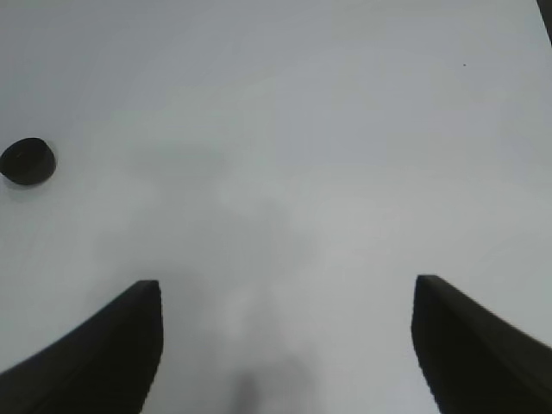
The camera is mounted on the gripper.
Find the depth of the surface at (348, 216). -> 38 cm
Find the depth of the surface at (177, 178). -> 41 cm
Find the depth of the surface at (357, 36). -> 51 cm
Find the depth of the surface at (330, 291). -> 35 cm
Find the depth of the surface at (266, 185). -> 40 cm
